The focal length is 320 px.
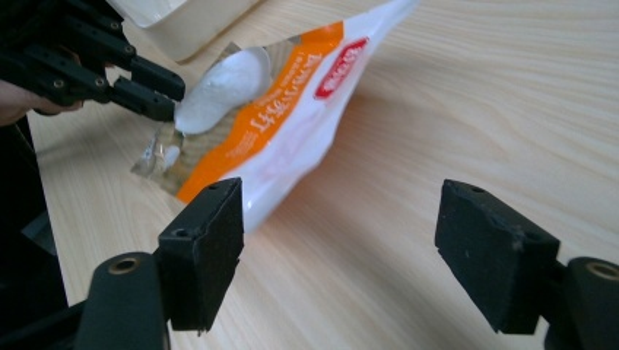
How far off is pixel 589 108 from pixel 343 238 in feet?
0.459

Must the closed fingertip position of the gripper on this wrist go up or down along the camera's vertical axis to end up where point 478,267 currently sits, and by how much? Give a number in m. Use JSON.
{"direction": "down", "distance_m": 0.017}

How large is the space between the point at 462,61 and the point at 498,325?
18.1cm

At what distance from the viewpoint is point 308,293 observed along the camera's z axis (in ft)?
0.514

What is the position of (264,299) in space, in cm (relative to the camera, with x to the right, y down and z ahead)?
(-2.3, 6.4, 16.3)

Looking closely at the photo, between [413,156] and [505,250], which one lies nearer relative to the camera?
[505,250]

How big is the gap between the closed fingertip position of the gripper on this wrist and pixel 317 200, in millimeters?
74

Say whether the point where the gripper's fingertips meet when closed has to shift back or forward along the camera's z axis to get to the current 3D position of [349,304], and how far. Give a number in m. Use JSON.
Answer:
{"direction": "forward", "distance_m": 0.035}

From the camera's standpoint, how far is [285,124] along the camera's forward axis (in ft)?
0.594

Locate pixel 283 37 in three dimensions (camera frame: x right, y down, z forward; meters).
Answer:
(-0.024, -0.132, 0.303)

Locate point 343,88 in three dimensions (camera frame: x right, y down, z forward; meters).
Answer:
(0.018, -0.044, 0.163)

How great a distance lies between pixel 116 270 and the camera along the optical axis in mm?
63

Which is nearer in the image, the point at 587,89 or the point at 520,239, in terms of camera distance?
the point at 520,239

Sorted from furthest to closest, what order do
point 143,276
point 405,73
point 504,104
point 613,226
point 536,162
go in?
1. point 405,73
2. point 504,104
3. point 536,162
4. point 613,226
5. point 143,276

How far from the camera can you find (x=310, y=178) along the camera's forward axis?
0.647ft

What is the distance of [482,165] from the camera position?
0.162 m

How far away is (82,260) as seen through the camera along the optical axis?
0.753 ft

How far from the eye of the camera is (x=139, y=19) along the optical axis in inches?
12.82

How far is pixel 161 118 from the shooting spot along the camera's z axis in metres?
0.240

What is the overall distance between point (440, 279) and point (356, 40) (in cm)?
13.5

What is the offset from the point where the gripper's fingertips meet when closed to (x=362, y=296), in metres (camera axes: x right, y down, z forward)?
(0.016, 0.050, 0.034)

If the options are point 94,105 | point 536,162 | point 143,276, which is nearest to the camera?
point 143,276

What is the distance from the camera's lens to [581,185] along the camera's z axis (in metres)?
0.140

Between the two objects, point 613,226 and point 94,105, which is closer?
point 613,226

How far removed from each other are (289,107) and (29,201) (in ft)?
4.582

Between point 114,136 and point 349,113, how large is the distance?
0.242 m

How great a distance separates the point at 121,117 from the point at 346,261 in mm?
295
